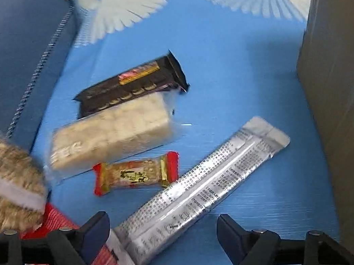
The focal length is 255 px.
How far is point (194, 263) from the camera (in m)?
0.16
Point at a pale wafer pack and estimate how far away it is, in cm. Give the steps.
Pixel: (112, 134)
Edges: (104, 109), (121, 159)
Size in pixels = sqrt((121 - 104)^2 + (159 - 109)^2) = 53 px
True size: about 4.5 cm
Distance from the camera = focal length * true size / size in pixels = 255 * 4.5 / 53 = 21.7 cm
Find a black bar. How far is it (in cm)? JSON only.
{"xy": [132, 84], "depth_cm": 23.5}
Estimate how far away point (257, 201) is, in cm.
17.6
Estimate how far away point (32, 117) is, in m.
0.26
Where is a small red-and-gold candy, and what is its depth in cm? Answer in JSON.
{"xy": [136, 176], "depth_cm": 19.6}
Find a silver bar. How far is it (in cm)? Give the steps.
Pixel: (200, 189)
Edges: (187, 172), (215, 205)
Size in pixels = sqrt((215 - 187)^2 + (205 - 172)^2) = 43 px
True size: about 3.2 cm
Distance from the camera = focal length * true size / size in pixels = 255 * 3.2 / 43 = 19.0 cm
